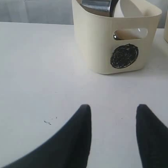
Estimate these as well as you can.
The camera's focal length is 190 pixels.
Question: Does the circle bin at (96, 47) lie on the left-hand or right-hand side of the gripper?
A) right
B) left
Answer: B

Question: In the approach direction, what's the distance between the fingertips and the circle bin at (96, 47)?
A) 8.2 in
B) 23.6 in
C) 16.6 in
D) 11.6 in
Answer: D

